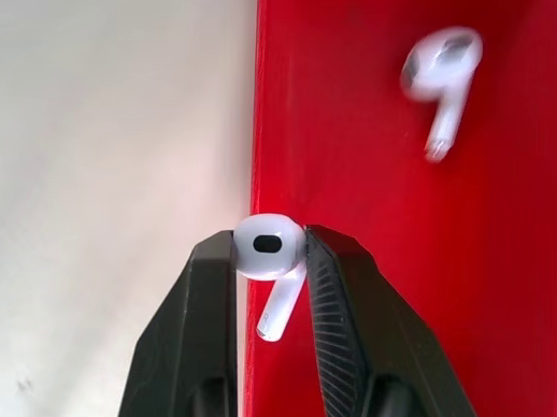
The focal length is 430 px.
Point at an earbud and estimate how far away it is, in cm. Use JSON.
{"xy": [440, 67], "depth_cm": 15.6}
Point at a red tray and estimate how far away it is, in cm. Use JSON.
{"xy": [325, 164], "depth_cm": 17.1}
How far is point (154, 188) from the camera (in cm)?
17.2
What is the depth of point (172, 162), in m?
0.172
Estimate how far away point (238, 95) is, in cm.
17.0
